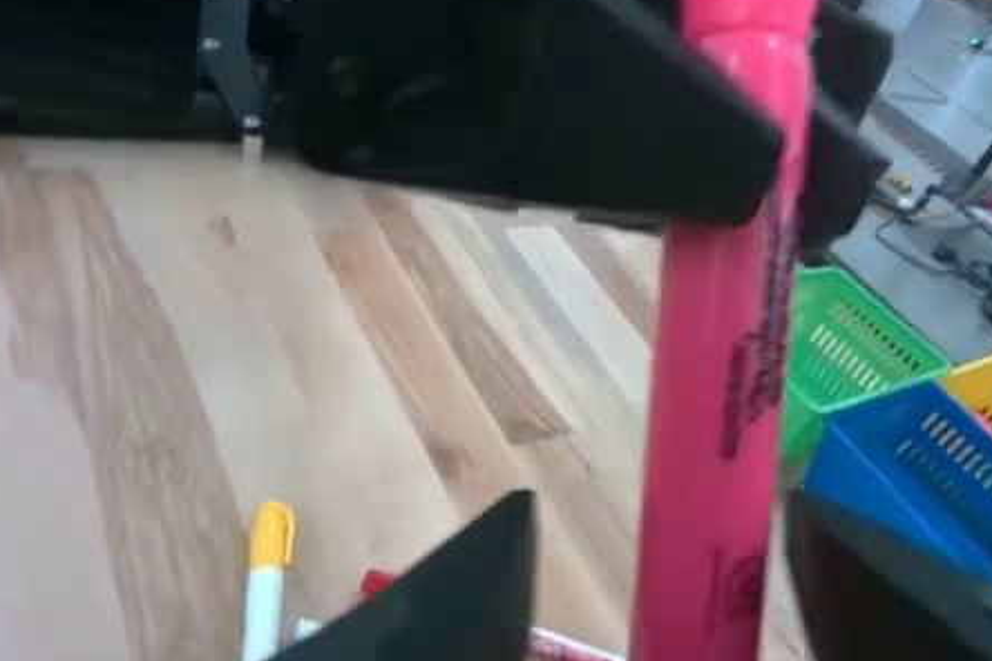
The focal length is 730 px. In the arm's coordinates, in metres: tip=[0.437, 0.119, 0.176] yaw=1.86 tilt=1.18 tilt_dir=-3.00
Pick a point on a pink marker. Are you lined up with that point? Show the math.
Pink marker: pixel (720, 367)
Where the gripper would land, going straight down: (663, 514)
Error right in the image ≈ -0.007 m, ignoring height (the point only appears right of the landing spot because of the viewpoint)
Error up in the image ≈ -0.001 m
Image right, in the arm's axes = (cos(yaw), sin(yaw)) = (cos(1.86), sin(1.86)) = (-0.285, 0.958)
Image up, in the arm's axes = (-sin(yaw), cos(yaw)) = (-0.958, -0.285)
Move = error right × image right + error up × image up = -0.007 × (-0.285, 0.958) + (-0.001) × (-0.958, -0.285) = (0.003, -0.006) m
Goal = tip + move = (0.437, 0.119) + (0.003, -0.006) = (0.440, 0.113) m
Distance to move = √(0.003² + (-0.006)²) = 0.007 m
Lined up (within 0.02 m)? 0.007 < 0.02, so yes
